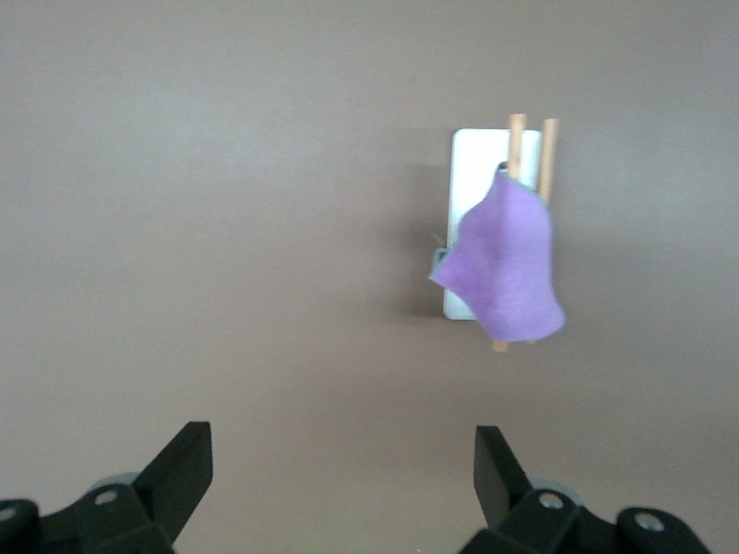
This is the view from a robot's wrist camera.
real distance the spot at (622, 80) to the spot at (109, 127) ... 62.8 centimetres.
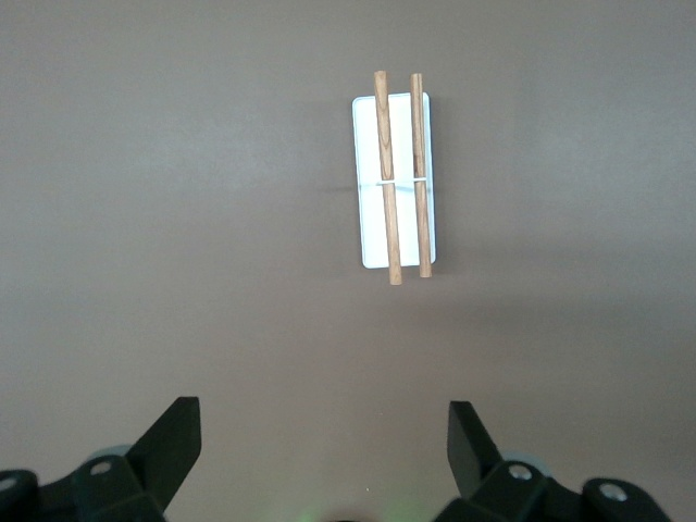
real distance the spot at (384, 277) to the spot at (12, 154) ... 57.9 centimetres.
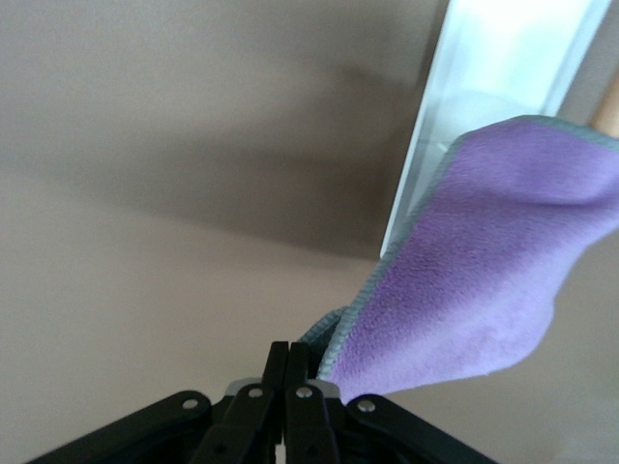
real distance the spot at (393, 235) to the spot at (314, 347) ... 20.5 centimetres.
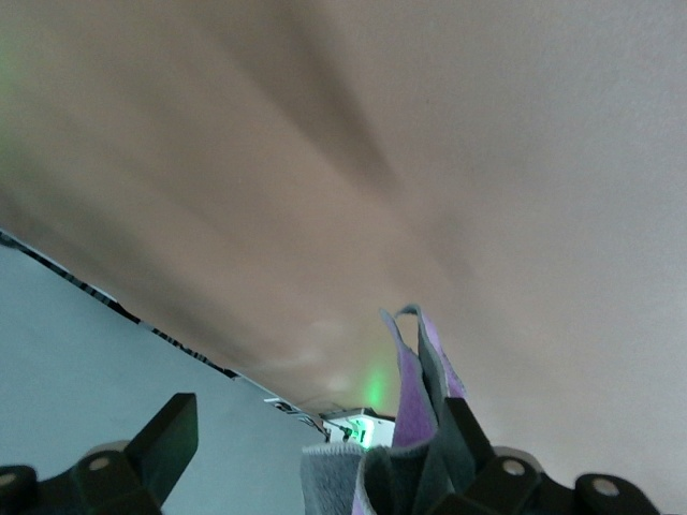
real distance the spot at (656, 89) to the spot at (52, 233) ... 73.3 centimetres.
